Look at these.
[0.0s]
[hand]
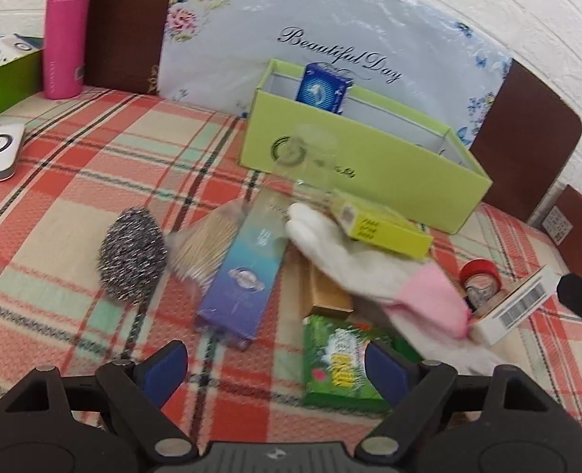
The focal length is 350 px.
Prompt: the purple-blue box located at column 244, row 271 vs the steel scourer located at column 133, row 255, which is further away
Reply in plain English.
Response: The purple-blue box, by depth.

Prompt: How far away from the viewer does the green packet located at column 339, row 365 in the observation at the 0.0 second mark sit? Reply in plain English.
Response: Somewhere near 209 mm.

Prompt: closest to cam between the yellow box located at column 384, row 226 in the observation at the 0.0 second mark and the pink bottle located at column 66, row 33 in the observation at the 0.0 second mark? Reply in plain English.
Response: It's the yellow box.

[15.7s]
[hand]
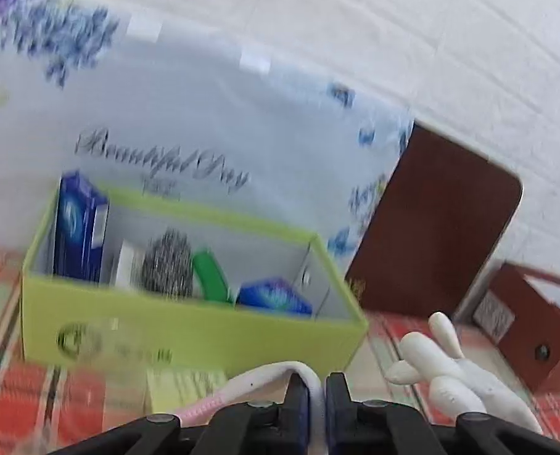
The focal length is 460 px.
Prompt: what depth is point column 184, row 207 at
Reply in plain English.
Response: 454 mm, roughly.

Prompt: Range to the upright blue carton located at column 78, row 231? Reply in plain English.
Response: The depth is 369 mm.

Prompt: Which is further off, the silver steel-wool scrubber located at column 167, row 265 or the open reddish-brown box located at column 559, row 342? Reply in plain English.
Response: The open reddish-brown box is the more distant one.

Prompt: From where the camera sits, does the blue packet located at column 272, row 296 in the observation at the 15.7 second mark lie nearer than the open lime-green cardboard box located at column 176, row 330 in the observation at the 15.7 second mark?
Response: no

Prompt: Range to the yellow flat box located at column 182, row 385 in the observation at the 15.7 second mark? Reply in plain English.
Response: Roughly 331 mm from the viewpoint.

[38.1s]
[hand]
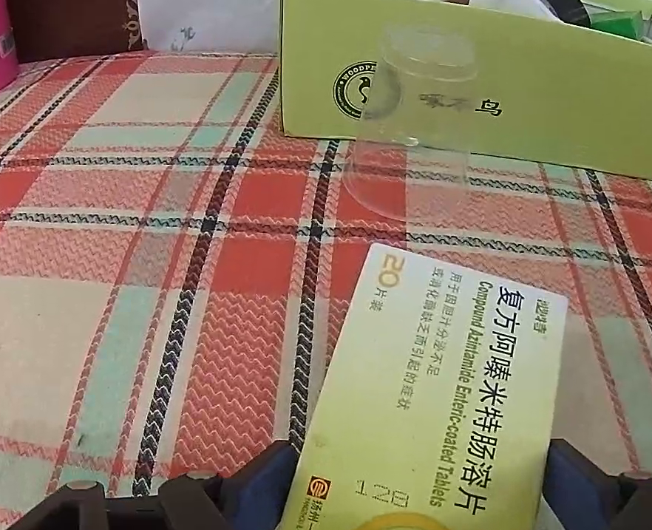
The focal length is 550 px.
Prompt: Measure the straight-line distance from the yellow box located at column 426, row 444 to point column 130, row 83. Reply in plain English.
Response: About 346 mm.

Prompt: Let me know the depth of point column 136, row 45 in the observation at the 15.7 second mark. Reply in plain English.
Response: Looks like 374 mm.

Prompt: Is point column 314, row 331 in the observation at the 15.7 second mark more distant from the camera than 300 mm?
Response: yes

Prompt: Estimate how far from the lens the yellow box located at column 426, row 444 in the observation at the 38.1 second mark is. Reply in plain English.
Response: Approximately 125 mm.

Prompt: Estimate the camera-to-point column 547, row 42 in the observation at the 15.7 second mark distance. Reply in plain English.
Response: Its depth is about 484 mm.

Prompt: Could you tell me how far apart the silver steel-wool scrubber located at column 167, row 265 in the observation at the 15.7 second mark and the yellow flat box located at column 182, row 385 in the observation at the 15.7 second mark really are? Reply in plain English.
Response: roughly 101 mm

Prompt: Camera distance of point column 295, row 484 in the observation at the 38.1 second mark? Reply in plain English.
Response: I'd say 122 mm.

